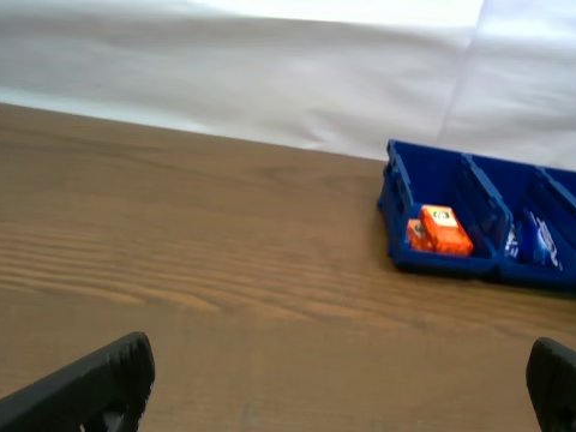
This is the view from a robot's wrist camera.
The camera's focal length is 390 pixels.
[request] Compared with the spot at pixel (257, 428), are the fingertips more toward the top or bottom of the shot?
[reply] top
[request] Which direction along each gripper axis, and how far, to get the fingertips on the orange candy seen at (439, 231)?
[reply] right: 89mm, down: 111mm, forward: 275mm
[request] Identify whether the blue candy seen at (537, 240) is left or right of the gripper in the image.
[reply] right
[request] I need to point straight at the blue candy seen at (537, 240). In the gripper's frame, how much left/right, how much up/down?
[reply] right: 196mm, down: 129mm
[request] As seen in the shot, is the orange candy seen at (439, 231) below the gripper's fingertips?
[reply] no
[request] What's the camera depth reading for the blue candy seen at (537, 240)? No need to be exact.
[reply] 406mm
